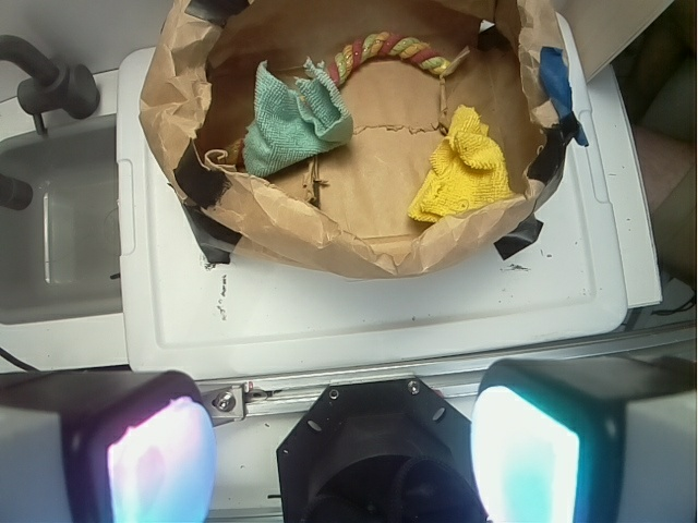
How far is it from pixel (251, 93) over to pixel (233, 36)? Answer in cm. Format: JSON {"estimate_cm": 4.5}
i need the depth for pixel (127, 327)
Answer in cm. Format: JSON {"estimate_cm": 29.2}
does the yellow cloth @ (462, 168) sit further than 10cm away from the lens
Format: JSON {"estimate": true}
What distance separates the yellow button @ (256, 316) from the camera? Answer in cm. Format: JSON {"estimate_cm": null}
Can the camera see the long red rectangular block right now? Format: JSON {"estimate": false}
